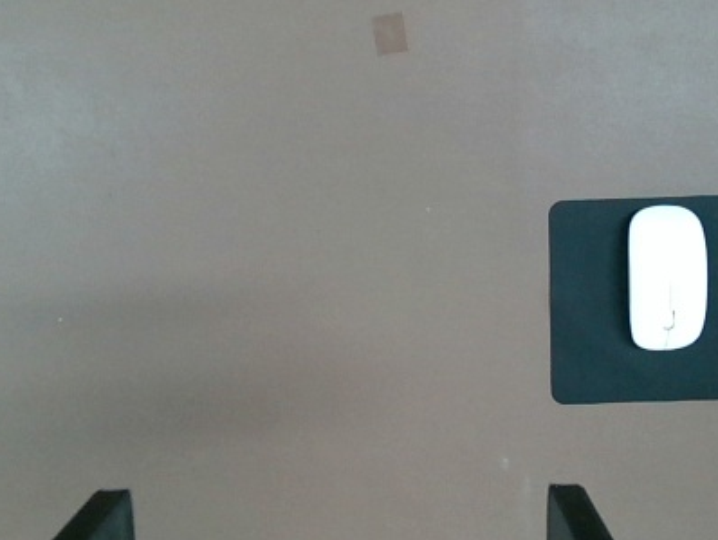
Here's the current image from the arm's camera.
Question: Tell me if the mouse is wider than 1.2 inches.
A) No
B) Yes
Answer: B) Yes

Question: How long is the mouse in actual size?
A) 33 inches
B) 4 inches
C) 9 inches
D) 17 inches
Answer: B) 4 inches

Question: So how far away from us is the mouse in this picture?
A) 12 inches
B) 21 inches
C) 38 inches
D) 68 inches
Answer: B) 21 inches

